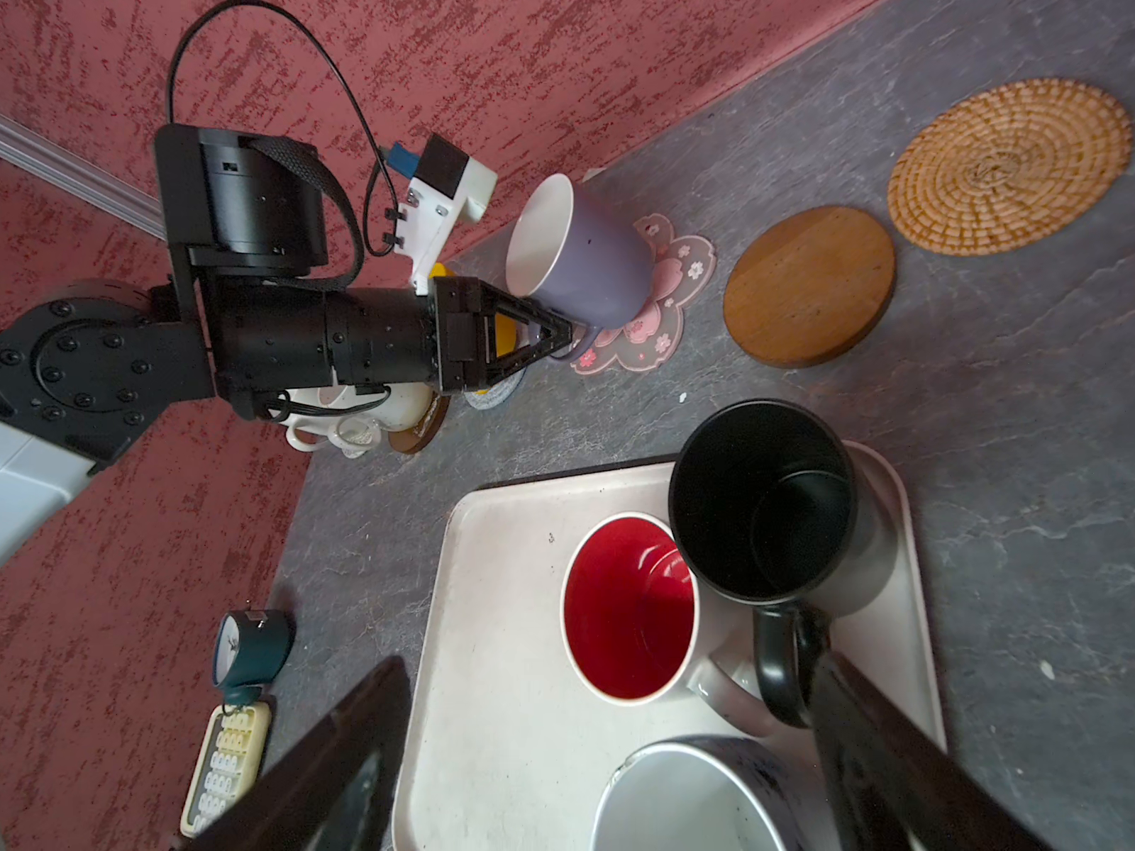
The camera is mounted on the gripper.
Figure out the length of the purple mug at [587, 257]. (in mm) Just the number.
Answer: 118
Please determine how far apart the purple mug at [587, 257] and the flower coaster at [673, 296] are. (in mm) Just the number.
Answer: 97
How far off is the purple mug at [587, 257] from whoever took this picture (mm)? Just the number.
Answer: 331
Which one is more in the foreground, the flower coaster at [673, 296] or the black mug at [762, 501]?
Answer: black mug
